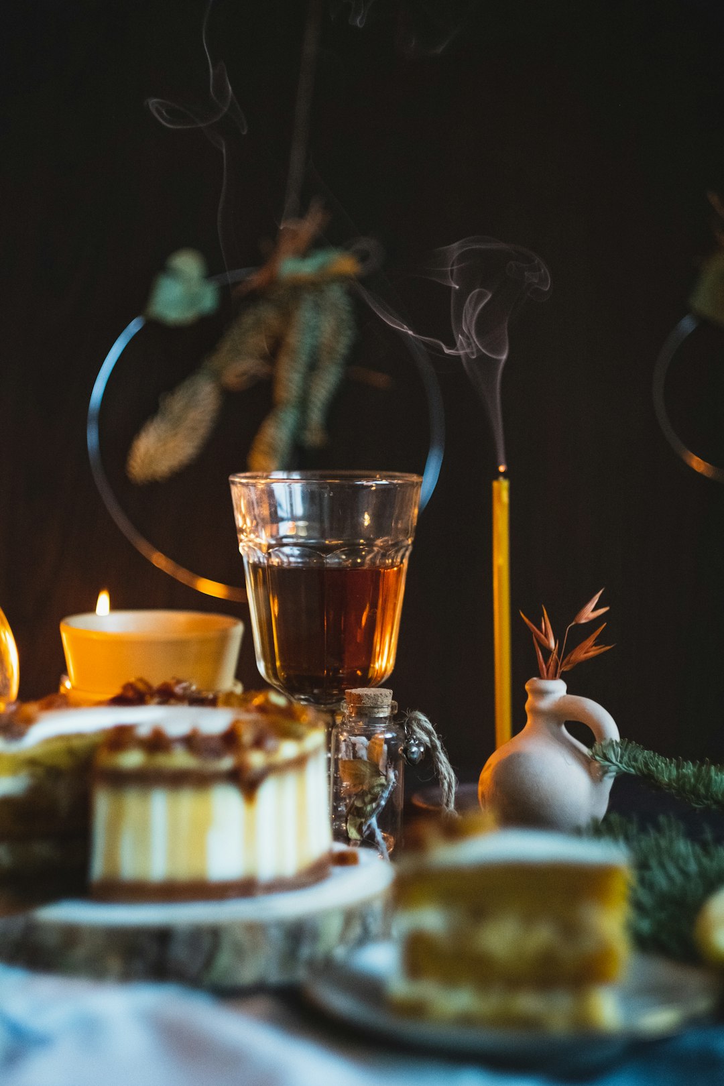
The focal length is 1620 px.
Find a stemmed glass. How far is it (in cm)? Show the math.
Position in the image: (324, 576)
Edges: (322, 708), (327, 474)
Apparent size = √((327 − 322)² + (708 − 474)²) = 234 px
Physical size ≈ 10.9 cm
Depth = focal length × physical size ÷ apparent size = 1620 × 10.9 ÷ 234 = 75.5 cm
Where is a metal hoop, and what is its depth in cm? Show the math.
Position in the image: (141, 539)
Edges: (96, 476), (441, 418)
Apparent size = √((441 − 96)² + (476 − 418)²) = 350 px
Physical size ≈ 22.3 cm
Depth = focal length × physical size ÷ apparent size = 1620 × 22.3 ÷ 350 = 103.2 cm
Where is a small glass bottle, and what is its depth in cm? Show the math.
Position in the image: (367, 772)
Edges: (367, 688), (367, 844)
Apparent size = 844 − 688 = 156 px
Physical size ≈ 6.8 cm
Depth = focal length × physical size ÷ apparent size = 1620 × 6.8 ÷ 156 = 70.6 cm
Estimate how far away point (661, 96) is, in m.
0.999
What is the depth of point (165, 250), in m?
1.027
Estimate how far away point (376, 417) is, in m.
1.030
